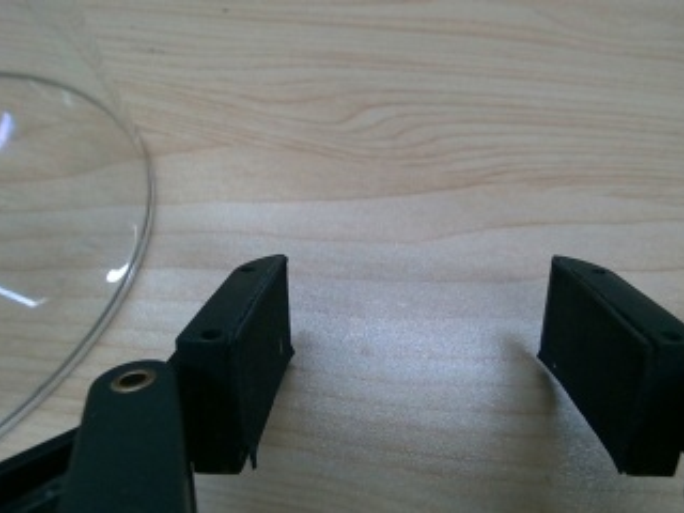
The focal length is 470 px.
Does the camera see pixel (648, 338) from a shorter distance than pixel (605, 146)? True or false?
true

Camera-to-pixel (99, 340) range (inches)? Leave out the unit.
4.5

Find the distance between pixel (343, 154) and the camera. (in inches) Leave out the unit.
5.6

